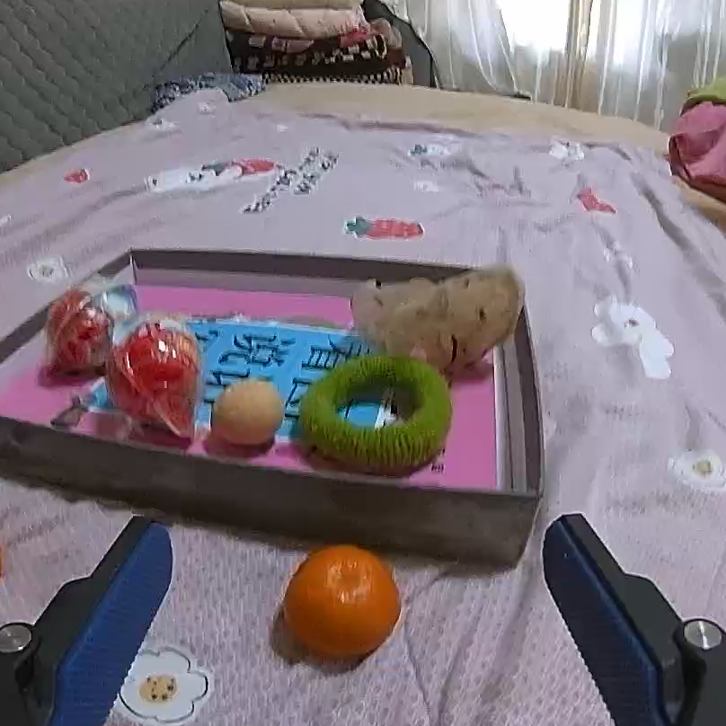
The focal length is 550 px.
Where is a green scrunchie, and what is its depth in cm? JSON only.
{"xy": [403, 444], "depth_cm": 23.1}
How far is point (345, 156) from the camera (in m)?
0.72
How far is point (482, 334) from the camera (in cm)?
29.4
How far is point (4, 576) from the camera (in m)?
0.19
